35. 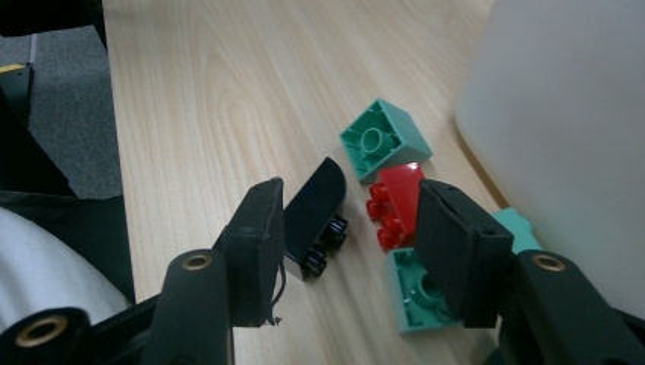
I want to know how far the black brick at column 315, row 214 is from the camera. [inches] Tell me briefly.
Looks like 5.4 inches.

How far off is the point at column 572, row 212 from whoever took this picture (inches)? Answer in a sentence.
The depth is 4.9 inches.

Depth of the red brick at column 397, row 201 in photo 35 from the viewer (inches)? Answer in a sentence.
The camera is 5.5 inches from the red brick at column 397, row 201 in photo 35.

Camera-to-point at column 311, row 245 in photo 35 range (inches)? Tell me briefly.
Roughly 5.2 inches from the viewpoint.

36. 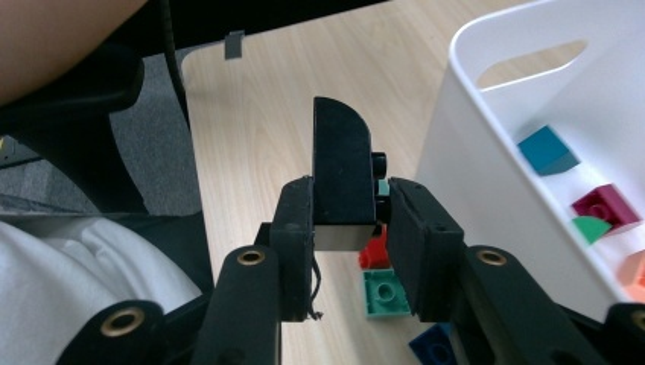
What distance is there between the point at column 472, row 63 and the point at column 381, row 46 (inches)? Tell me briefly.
About 8.4 inches, straight-line.

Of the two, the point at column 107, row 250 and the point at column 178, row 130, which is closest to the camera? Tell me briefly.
Closer: the point at column 107, row 250

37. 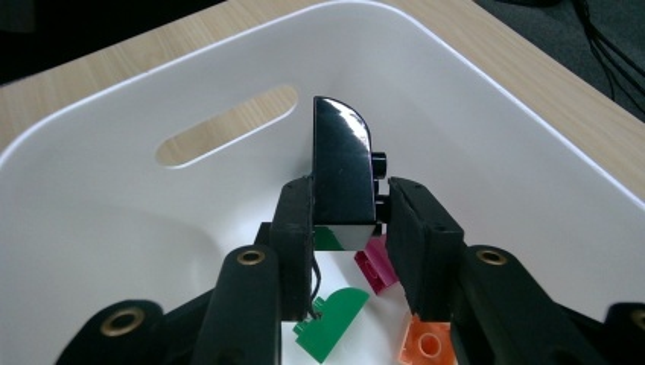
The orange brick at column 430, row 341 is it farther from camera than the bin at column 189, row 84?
yep

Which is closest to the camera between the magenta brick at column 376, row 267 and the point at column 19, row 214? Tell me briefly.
Going with the point at column 19, row 214.

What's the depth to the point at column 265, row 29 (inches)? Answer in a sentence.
That's 5.8 inches.

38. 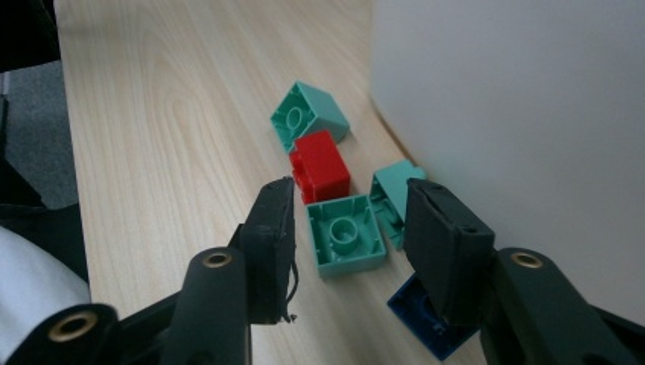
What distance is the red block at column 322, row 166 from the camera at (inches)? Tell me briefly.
Depth: 6.3 inches.

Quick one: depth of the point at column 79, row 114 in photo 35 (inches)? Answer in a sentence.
I'd say 39.7 inches.

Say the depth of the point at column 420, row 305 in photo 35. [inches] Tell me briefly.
5.3 inches from the camera.

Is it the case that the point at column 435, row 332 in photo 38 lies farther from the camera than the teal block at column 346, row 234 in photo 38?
nope

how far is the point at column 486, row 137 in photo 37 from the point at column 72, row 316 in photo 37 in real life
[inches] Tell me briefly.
~7.1 inches

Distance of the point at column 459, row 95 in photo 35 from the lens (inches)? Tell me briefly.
Approximately 6.9 inches.

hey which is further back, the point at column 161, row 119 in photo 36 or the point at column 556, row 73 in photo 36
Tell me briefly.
Probably the point at column 161, row 119 in photo 36.

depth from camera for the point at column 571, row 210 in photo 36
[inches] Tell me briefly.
Maybe 10.8 inches.

